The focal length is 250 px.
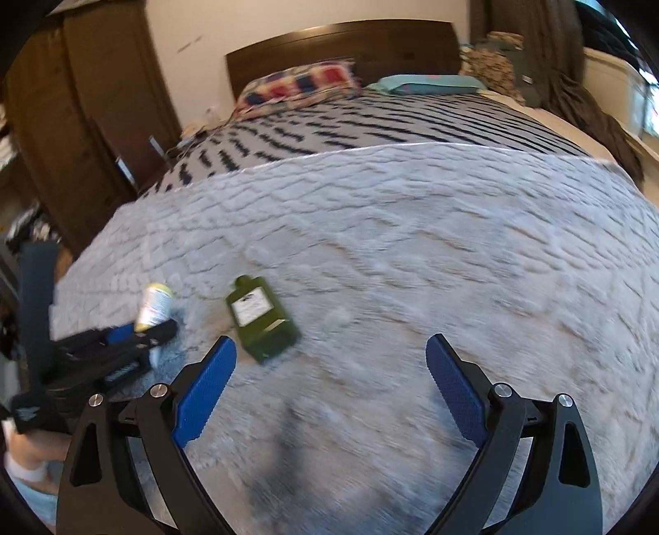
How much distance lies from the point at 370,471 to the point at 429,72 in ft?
5.74

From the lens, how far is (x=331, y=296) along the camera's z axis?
20.4 centimetres

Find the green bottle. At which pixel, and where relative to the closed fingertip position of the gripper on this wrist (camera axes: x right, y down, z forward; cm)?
[262, 319], offset (-4.8, -0.2, 4.2)

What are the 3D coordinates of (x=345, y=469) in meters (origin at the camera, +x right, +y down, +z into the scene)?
(0.009, 0.113, 0.111)

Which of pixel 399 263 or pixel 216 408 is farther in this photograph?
pixel 399 263

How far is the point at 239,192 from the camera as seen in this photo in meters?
0.40

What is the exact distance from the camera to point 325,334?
0.18m

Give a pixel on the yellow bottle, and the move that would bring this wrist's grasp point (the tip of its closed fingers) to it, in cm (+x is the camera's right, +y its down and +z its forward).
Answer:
[155,307], offset (-15.9, -0.3, 6.1)

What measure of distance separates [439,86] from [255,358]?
1.31m

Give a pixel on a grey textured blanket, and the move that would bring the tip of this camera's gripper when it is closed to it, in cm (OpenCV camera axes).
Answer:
(412, 268), offset (6.9, -3.9, 7.7)

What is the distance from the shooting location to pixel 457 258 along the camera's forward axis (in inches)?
7.95

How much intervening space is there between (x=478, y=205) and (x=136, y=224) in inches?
23.74

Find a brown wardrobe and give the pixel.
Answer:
(82, 103)

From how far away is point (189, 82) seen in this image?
1.23 m

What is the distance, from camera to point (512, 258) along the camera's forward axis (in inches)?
7.34

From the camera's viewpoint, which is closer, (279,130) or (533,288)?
(533,288)

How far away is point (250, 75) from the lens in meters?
1.18

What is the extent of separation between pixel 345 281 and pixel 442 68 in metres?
1.65

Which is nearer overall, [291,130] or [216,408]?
[216,408]

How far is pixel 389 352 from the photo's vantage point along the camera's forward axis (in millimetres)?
159

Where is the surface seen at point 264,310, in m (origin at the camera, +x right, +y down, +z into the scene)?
(-0.046, 0.029, 0.177)
